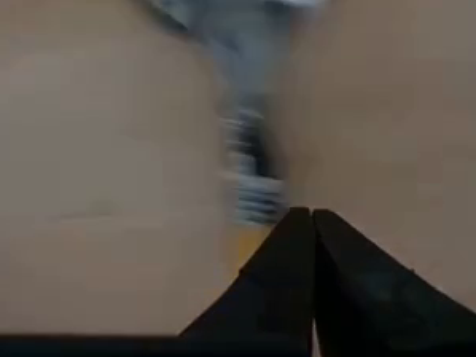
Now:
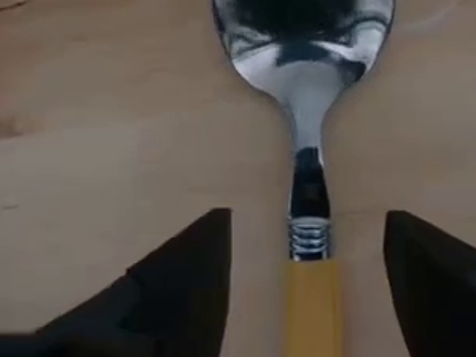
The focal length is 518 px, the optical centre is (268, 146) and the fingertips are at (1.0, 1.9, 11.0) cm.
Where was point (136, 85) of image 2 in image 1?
[31, 14]
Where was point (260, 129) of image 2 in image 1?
[189, 69]
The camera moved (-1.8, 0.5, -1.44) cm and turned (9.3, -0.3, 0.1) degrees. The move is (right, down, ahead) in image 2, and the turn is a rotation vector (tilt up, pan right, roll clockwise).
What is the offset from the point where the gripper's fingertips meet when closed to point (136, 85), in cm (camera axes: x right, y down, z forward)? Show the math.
Match in image 1: (31, 14)
Lens distortion: small
Corrected for the turn = (31, 14) rotated by (-9.3, 0.3, -0.1) degrees = (41, 101)
Disparity in x = 41 − 136 = -95 px
Pixels from centre = 41 − 268 = -227 px
Depth = (focal length × move right − pixels from centre × move ahead) ÷ disparity = (518 × (-1.8) − (-227) × (-1.44)) ÷ (-95) = (-932.4 − 326.88) ÷ (-95) = -1259.28 ÷ (-95) = 13.3 cm
Right of the camera = (x − centre x) × depth ÷ focal length = (136 − 268) × 13.3 ÷ 518 = -3.4 cm
Down from the camera = (y − centre y) × depth ÷ focal length = (85 − 146) × 13.3 ÷ 518 = -1.6 cm
Offset = (right, down, depth) − fingertips = (-3.4, -1.6, 13.3) − (1.0, 1.9, 11.0) = (-4.4, -3.5, 2.3) cm
Is that point where the fingertips would close? no
